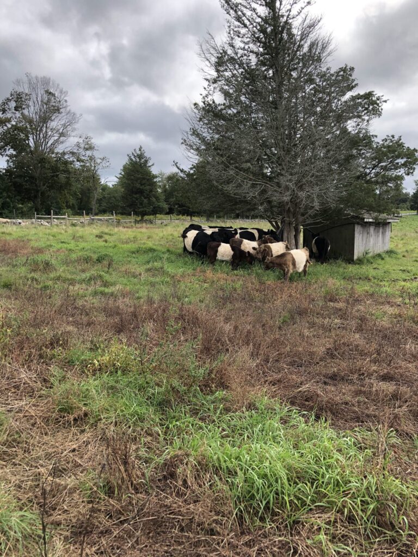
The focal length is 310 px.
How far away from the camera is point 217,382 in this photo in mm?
3395

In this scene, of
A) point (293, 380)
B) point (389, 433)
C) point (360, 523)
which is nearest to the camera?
point (360, 523)

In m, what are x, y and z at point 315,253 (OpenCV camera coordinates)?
(5.14, -1.20, 14.94)

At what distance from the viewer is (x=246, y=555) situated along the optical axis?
170 centimetres

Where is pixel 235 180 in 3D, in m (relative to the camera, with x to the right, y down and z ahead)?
(0.95, -3.51, 11.11)

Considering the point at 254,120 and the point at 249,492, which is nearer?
the point at 249,492

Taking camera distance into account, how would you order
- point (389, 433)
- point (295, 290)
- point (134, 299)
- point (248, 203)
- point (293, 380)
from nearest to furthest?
point (389, 433)
point (293, 380)
point (134, 299)
point (295, 290)
point (248, 203)

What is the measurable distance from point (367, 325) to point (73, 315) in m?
5.16

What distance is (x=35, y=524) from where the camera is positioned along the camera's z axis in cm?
185

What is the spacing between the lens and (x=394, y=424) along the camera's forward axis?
9.39 ft

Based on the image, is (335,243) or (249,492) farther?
(335,243)

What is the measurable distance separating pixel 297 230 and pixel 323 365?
34.3 feet

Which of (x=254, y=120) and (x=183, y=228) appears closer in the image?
(x=254, y=120)

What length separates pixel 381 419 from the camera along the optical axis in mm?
2896

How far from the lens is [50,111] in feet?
118

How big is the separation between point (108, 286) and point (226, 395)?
5626 millimetres

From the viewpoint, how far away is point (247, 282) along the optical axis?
344 inches

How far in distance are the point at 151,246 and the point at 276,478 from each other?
1374 cm

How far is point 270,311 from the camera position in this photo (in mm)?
6004

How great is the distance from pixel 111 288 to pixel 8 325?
3.21 meters

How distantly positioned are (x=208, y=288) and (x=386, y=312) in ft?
13.3

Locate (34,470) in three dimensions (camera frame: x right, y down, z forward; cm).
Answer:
(-125, 137, 221)

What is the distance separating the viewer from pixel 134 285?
804 centimetres
